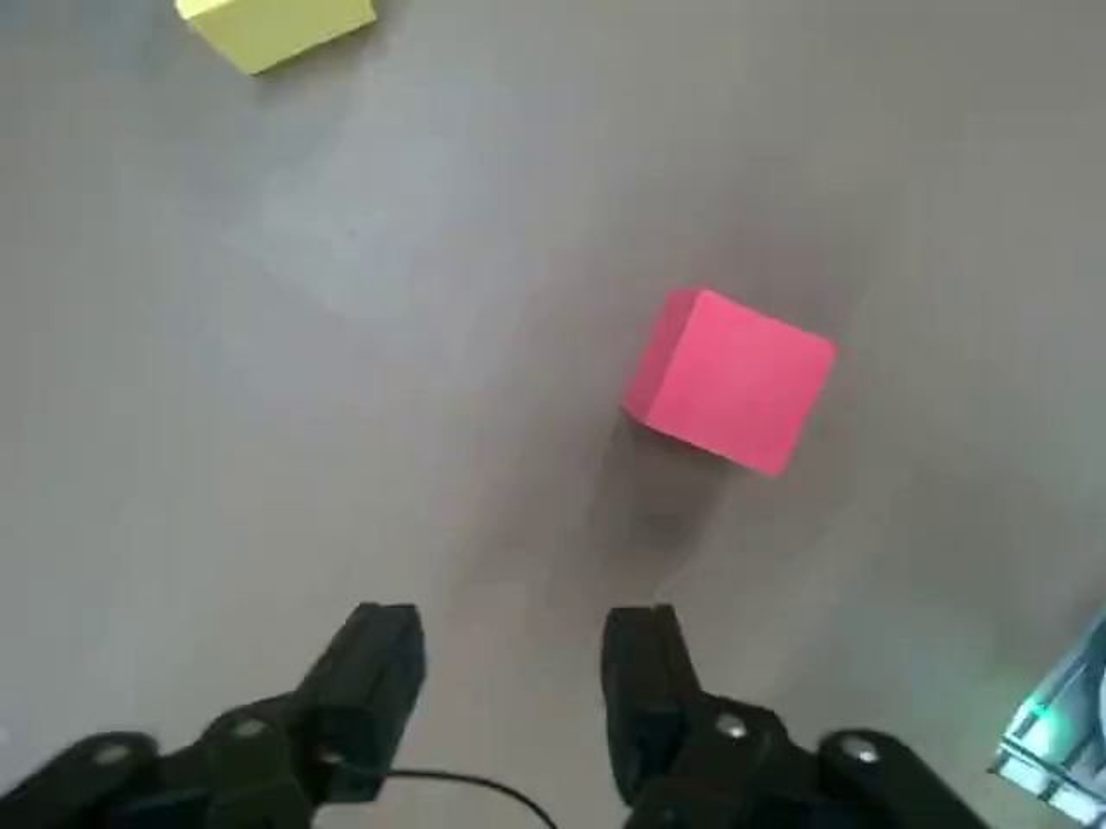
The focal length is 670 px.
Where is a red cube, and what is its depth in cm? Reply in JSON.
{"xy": [730, 380], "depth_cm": 26.3}
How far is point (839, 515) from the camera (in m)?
0.342
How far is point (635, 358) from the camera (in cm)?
31.9
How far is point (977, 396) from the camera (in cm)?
33.7
